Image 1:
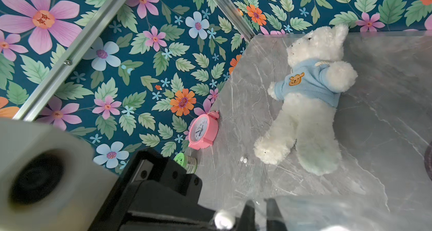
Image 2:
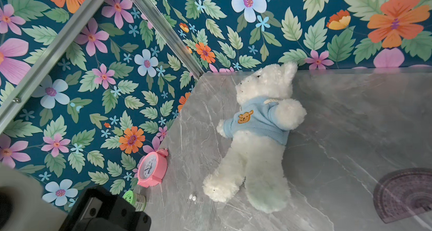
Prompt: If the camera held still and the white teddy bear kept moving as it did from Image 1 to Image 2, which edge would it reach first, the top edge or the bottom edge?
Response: the bottom edge

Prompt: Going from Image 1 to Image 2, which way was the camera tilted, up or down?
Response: up

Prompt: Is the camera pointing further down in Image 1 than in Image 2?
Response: yes

